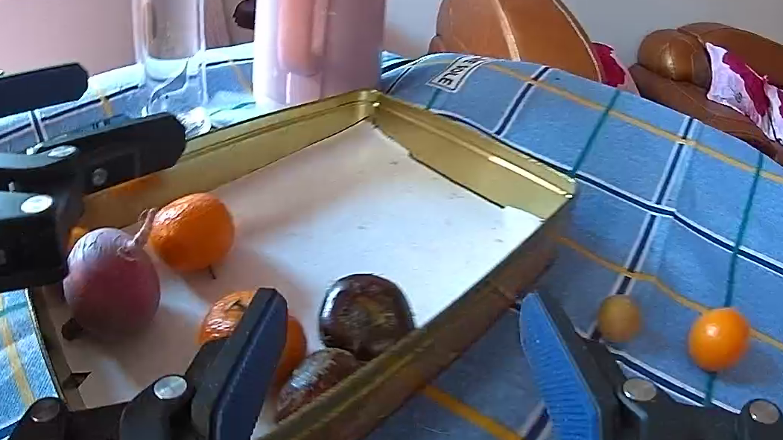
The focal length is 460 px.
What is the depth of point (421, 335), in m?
0.161
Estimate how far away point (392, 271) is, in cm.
25.6
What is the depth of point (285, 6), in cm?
33.1
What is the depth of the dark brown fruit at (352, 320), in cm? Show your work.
Actual size ≈ 4.1 cm
Edges: (324, 342), (398, 287)
Size in pixels = √((398 − 324)² + (342 − 287)²) = 92 px
Distance from the camera = focal length × actual size ÷ size in pixels = 460 × 4.1 ÷ 92 = 20.5 cm
